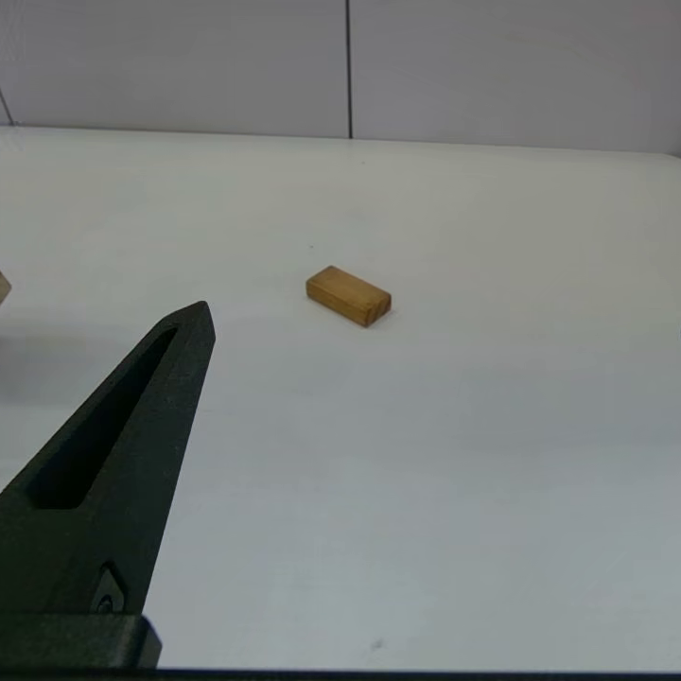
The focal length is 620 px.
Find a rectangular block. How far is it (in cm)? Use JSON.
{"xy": [336, 287], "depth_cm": 44.3}
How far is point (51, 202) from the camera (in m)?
0.566
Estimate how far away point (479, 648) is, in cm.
27.1
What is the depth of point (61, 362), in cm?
40.4
